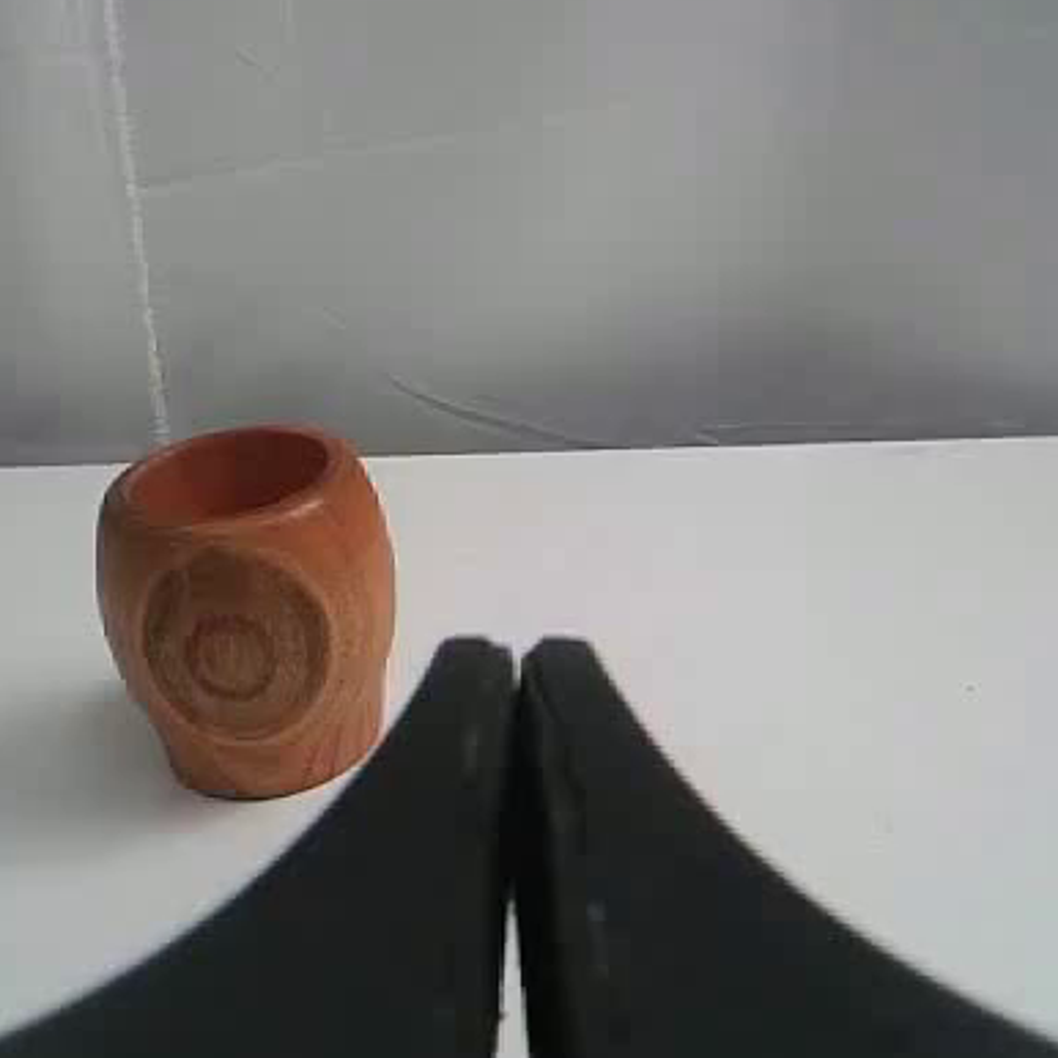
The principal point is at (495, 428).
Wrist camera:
Q1. Estimate where the mortar is relative to the camera in 3D, returning x, y, z in inches with axes x right, y down, z forward.
A1. (-3.3, 2.4, 17.7)

